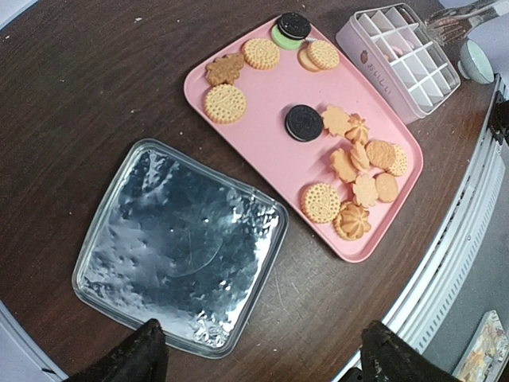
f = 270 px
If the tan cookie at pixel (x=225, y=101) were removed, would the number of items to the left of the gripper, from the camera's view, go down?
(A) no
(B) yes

B

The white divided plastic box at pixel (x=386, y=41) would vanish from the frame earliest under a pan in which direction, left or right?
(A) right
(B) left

B

